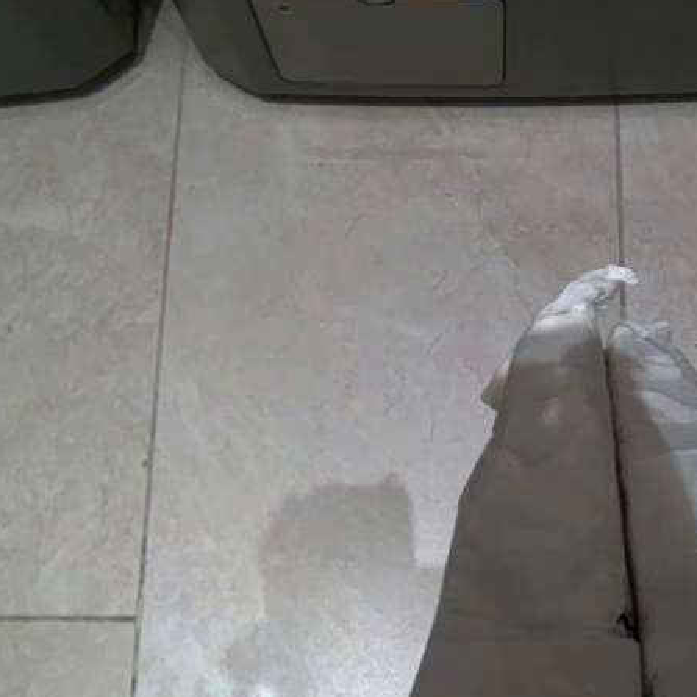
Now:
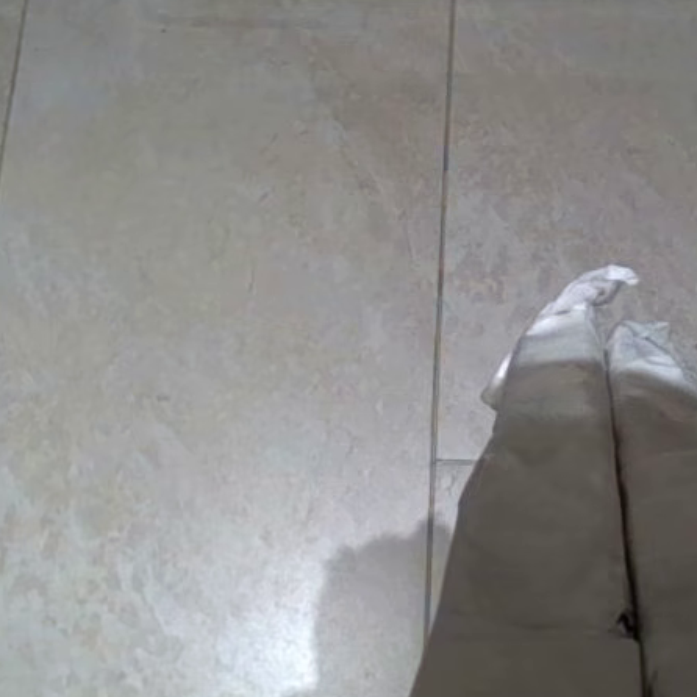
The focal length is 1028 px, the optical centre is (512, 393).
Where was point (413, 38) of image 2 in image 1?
[578, 163]
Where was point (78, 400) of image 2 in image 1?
[262, 563]
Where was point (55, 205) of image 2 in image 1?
[223, 354]
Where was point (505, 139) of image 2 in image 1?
[680, 270]
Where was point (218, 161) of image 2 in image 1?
[387, 302]
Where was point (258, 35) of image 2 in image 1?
[419, 165]
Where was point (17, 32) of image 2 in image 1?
[171, 169]
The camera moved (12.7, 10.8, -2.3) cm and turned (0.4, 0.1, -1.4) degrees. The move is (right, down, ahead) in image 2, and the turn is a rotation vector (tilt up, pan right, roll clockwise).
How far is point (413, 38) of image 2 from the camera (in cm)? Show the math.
Same point in image 1: (578, 163)
Lens distortion: small
With the camera's turn undone = (578, 163) rotated by (-0.4, -0.1, 1.4) degrees = (582, 172)
Parallax in x = 582 - 413 = 169 px
Pixels from centre = 582 - 512 = 70 px
Depth = (focal length × move right - pixels from centre × move ahead) / parallax = (1028 × 12.7 - 70 × (-2.3)) / 169 = (13055.6 - (-161)) / 169 = 13216.6 / 169 = 78.2 cm
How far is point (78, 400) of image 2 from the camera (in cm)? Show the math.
Same point in image 1: (262, 563)
Lens distortion: small
With the camera's turn undone = (262, 563) rotated by (-0.4, -0.1, 1.4) degrees = (256, 564)
Parallax in x = 256 - 78 = 178 px
Pixels from centre = 256 - 512 = -256 px
Depth = (focal length × move right - pixels from centre × move ahead) / parallax = (1028 × 12.7 - (-256) × (-2.3)) / 178 = (13055.6 - 588.8) / 178 = 12466.8 / 178 = 70.0 cm
